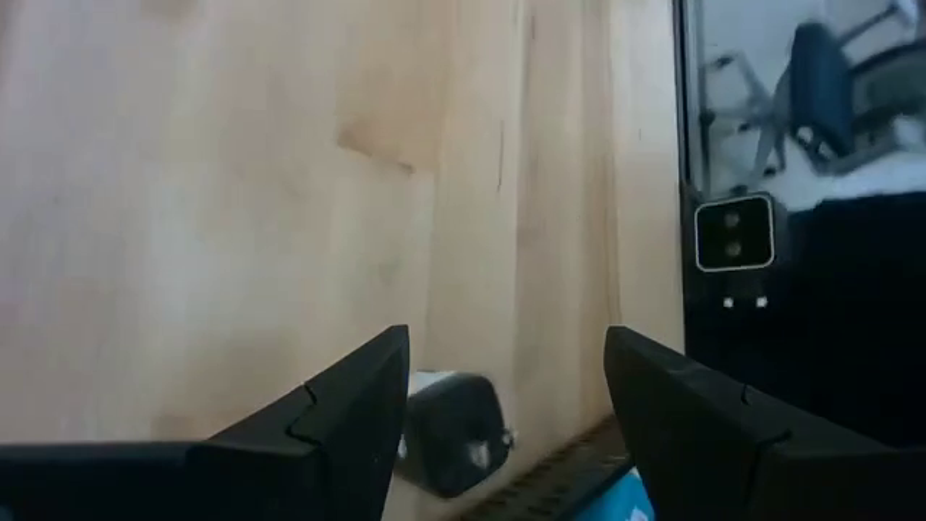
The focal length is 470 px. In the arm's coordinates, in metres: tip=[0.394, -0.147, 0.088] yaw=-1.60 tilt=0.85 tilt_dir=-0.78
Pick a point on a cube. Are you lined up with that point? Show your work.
Cube: at (452, 449)
Where the gripper would land if it went straight down: (337, 361)
Error right in the picture ≈ 0.022 m
Error up in the picture ≈ -0.030 m
Picture right, in the arm's axes = (cos(yaw), sin(yaw)) = (cos(-1.60), sin(-1.60)) = (-0.029, -1.000)
Picture up, in the arm's axes = (-sin(yaw), cos(yaw)) = (1.000, -0.029)
Move = error right × picture right + error up × picture up = 0.022 × (-0.029, -1.000) + (-0.030) × (1.000, -0.029) = (-0.031, -0.021) m
Target = tip + move = (0.394, -0.147) + (-0.031, -0.021) = (0.363, -0.168) m
Length of the move = √((-0.031)² + (-0.021)²) = 0.037 m
Lined up (within 0.02 m)? 0.037 ≥ 0.02, so no
